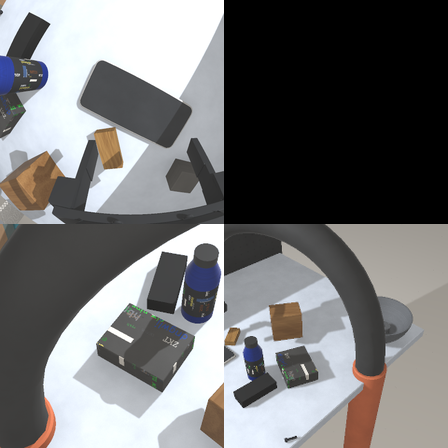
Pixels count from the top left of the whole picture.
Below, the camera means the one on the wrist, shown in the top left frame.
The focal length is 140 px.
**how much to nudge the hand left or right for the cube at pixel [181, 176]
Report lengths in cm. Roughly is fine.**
right: 6 centimetres

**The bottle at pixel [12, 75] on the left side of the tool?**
yes

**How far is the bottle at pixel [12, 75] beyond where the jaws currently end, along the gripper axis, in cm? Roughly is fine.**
3 centimetres

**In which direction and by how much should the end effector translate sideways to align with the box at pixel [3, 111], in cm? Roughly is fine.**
left: 22 centimetres

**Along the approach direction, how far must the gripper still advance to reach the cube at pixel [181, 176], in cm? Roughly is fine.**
2 centimetres

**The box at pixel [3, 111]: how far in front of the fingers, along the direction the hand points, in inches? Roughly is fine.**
2 inches

